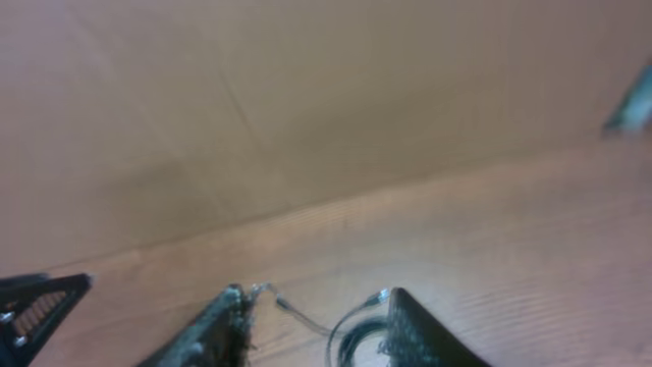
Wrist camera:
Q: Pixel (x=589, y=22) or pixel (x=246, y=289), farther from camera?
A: pixel (x=246, y=289)
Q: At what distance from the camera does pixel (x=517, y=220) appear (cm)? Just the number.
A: 61.0
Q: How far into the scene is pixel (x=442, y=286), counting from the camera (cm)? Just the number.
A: 57.1
